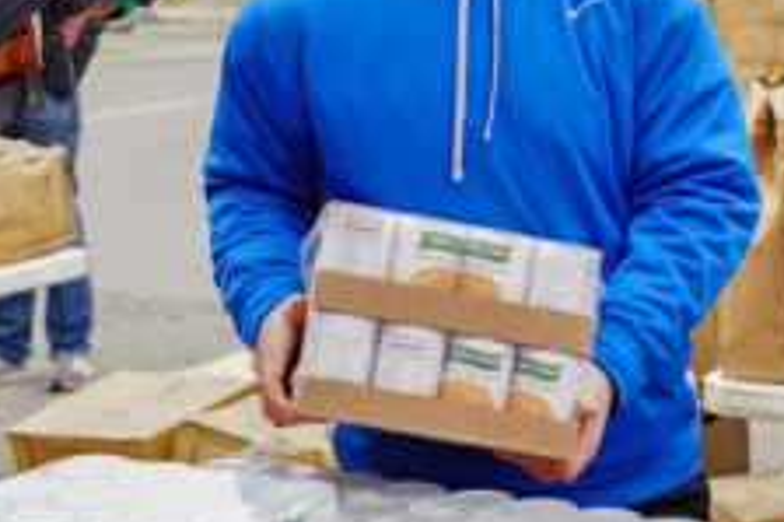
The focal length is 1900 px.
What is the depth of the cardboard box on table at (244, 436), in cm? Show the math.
Edges: (176, 432), (330, 442)
Real size: about 35.7 cm
Size in the image = sqrt((330 - 176)^2 + (442 - 432)^2) = 154 px
Distance = focal length * real size / size in the image = 1900 * 35.7 / 154 = 440.5 cm
